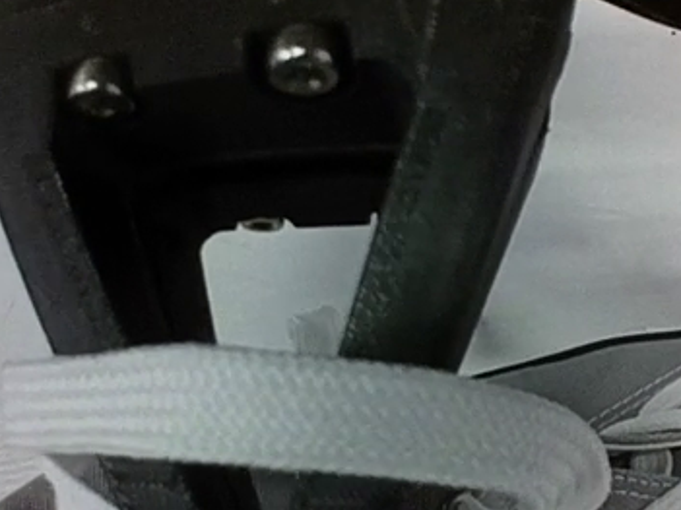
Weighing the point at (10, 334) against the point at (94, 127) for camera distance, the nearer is the point at (94, 127).
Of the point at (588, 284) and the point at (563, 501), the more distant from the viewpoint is the point at (588, 284).
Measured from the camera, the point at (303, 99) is 0.06 m away.
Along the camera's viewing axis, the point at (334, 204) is 0.09 m out.
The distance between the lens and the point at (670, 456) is 0.12 m.
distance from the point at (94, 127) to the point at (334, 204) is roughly 0.04 m
